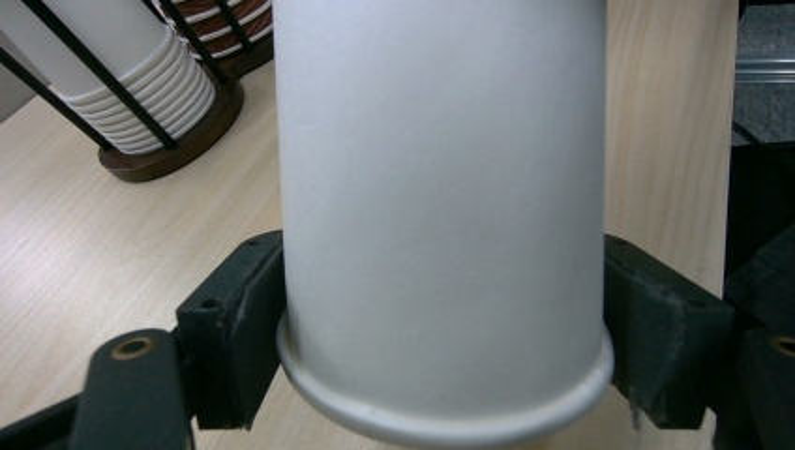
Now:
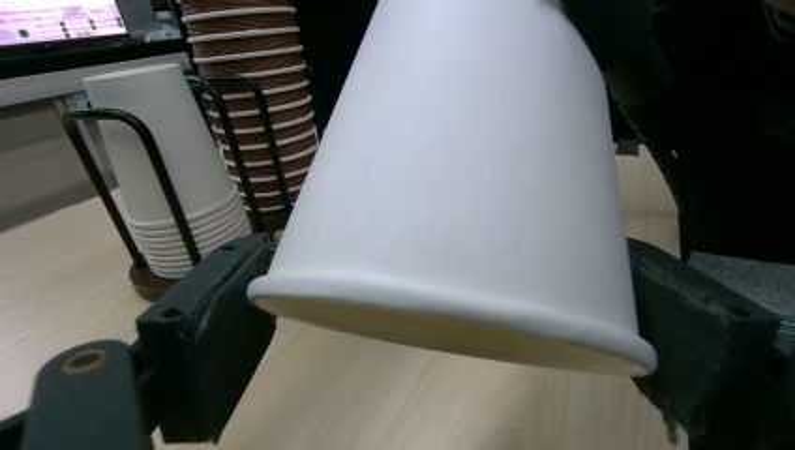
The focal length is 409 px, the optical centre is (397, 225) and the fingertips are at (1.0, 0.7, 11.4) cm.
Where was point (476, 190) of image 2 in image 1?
out of view
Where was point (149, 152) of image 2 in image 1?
[36, 13]
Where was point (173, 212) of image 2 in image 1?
[102, 80]
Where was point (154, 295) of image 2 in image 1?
[130, 174]
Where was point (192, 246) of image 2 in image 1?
[144, 114]
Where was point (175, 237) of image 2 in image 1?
[118, 106]
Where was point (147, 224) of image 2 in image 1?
[80, 97]
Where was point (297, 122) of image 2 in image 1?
out of view
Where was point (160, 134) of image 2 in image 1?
out of view
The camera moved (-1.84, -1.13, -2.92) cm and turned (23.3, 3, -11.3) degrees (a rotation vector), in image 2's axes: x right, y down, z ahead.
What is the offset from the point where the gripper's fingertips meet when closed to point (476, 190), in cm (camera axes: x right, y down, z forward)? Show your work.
In image 1: out of view, so can't triangulate
Estimated depth ~ 5.5 cm
Right of the camera = (x - centre x) * depth / focal length = (476 - 397) * 5.5 / 409 = 1.1 cm
Down from the camera = (y - centre y) * depth / focal length = (190 - 225) * 5.5 / 409 = -0.5 cm
From the fingertips = (right, down, depth) - fingertips = (1.1, -0.5, 5.5) - (1.0, 0.7, 11.4) = (0.1, -1.2, -5.9) cm
Between the fingers? no
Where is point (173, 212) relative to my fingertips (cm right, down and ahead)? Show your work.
In image 1: (102, 80)
Lens distortion: small
Without the rotation = (102, 80) rotated by (-23.3, -3, 11.3) degrees = (112, 195)
Disparity in x = 112 - 173 = -61 px
Pixels from centre = 112 - 397 = -285 px
Depth = (focal length * move right - pixels from centre * move ahead) / disparity = (409 * (-1.84) - (-285) * (-2.92)) / (-61) = (-752.56 - 832.2) / (-61) = -1584.76 / (-61) = 26.0 cm
Right of the camera = (x - centre x) * depth / focal length = (173 - 397) * 26.0 / 409 = -14.2 cm
Down from the camera = (y - centre y) * depth / focal length = (212 - 225) * 26.0 / 409 = -0.8 cm
From the fingertips = (right, down, depth) - fingertips = (-14.2, -0.8, 26.0) - (1.0, 0.7, 11.4) = (-15.2, -1.5, 14.6) cm
Between the fingers? no
